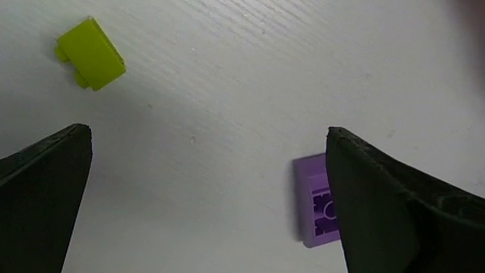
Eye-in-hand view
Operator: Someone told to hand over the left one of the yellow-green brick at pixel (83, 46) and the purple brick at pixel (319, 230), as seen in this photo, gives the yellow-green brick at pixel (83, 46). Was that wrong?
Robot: no
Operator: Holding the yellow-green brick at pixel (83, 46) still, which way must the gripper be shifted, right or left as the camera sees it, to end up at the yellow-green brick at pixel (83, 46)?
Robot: left
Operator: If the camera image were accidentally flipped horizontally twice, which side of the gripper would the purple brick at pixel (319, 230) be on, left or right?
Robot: right
